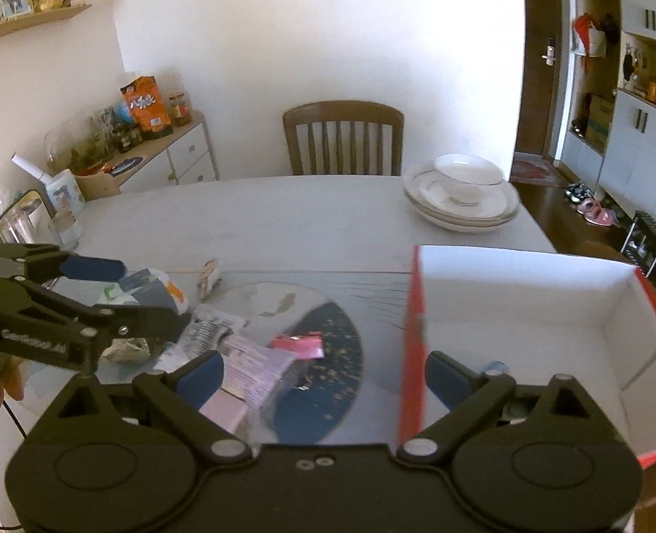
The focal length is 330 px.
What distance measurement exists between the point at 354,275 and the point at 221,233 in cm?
22.8

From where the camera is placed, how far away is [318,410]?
0.269 m

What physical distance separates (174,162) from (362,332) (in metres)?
0.901

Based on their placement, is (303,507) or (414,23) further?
(414,23)

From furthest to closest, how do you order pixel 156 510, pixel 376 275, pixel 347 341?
pixel 376 275, pixel 347 341, pixel 156 510

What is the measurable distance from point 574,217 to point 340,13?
1.976m

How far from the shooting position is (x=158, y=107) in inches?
35.00

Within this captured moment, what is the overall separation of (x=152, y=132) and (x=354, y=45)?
726mm

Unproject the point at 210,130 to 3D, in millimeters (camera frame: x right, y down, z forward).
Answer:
(-422, -496, 1052)

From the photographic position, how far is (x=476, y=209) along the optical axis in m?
0.423

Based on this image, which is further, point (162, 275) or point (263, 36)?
point (263, 36)

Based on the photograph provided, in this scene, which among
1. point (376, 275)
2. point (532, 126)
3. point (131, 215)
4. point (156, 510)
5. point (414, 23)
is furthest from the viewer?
point (532, 126)

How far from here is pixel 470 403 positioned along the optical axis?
0.230ft

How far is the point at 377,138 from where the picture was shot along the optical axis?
1.027 metres

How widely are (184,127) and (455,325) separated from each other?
110.3 cm

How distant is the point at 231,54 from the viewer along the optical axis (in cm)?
88.3

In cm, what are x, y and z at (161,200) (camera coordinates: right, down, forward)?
(-34.2, -14.0, 59.8)

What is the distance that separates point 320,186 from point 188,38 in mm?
766

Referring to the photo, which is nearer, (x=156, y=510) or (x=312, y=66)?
(x=156, y=510)

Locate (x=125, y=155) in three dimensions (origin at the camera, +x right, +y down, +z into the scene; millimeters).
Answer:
(-662, -372, 874)

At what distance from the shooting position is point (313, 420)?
0.860 feet

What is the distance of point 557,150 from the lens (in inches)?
85.74

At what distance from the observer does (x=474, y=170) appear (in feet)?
1.385
